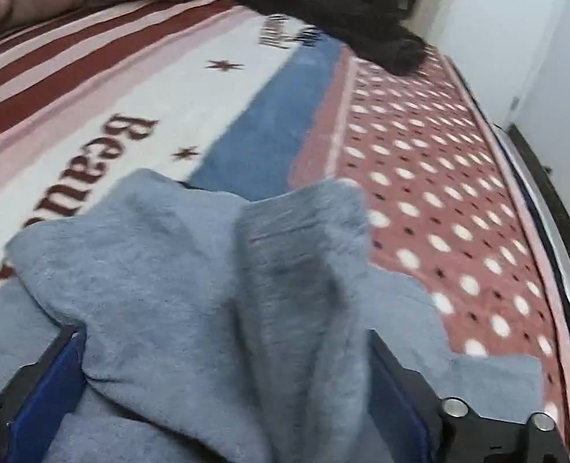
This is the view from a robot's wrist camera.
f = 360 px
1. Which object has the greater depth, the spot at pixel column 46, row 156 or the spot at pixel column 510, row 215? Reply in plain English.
It would be the spot at pixel column 510, row 215.
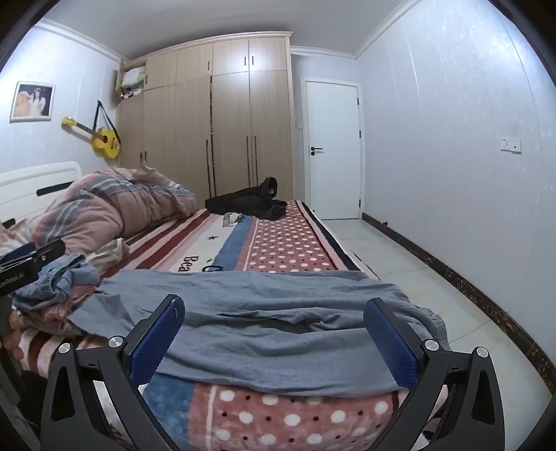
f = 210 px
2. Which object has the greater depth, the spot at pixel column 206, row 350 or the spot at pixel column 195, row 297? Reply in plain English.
It would be the spot at pixel column 195, row 297.
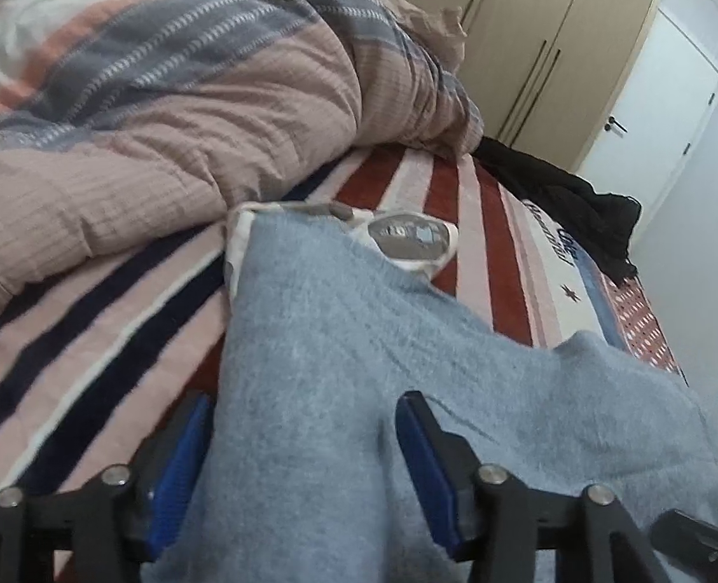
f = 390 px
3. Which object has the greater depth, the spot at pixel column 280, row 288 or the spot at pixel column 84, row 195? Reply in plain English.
It would be the spot at pixel column 84, row 195.
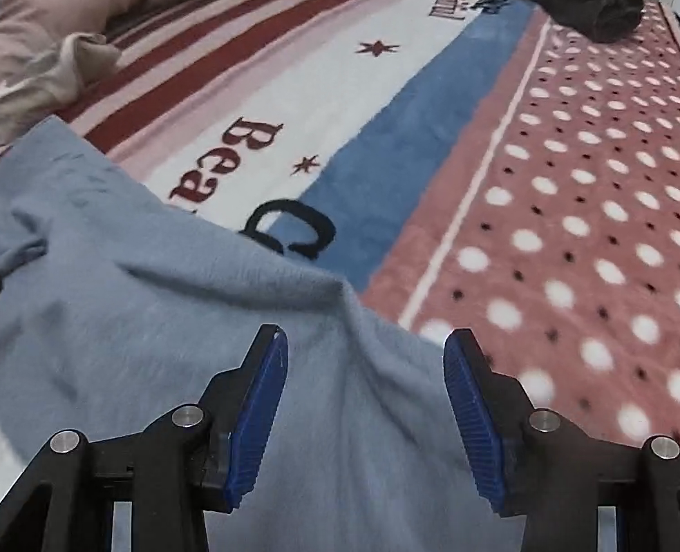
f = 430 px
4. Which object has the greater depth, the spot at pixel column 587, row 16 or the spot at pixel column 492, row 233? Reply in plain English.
It would be the spot at pixel column 587, row 16.
